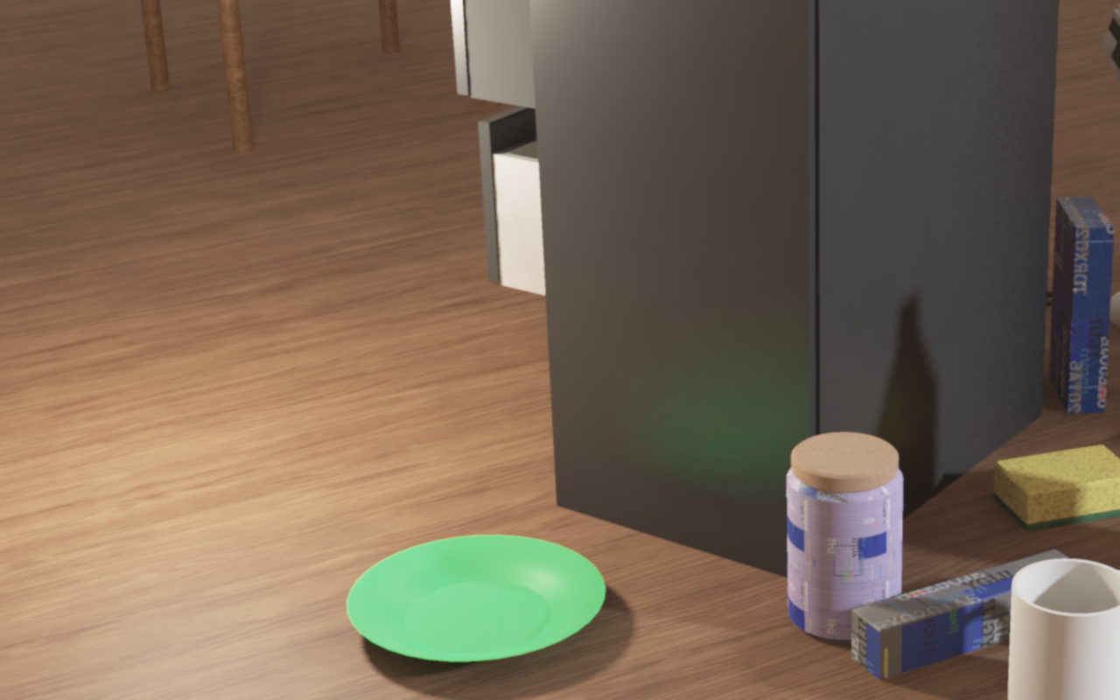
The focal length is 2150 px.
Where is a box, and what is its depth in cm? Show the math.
Location: (937, 620)
Endpoints: (952, 580), (973, 650)
Span in the image = sqrt((973 - 952)^2 + (650 - 580)^2) = 73 px
Actual span ≈ 5.4 cm
Depth = focal length * actual span / span in the image = 2150 * 5.4 / 73 = 159.0 cm
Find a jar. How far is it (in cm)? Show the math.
Location: (842, 530)
Endpoints: (845, 432), (845, 641)
Span in the image = 641 - 432 = 209 px
Actual span ≈ 15.9 cm
Depth = focal length * actual span / span in the image = 2150 * 15.9 / 209 = 163.6 cm
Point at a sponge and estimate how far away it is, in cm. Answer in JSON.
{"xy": [1059, 487], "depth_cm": 179.2}
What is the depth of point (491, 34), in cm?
179.2
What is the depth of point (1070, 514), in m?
1.80
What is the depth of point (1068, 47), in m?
3.24
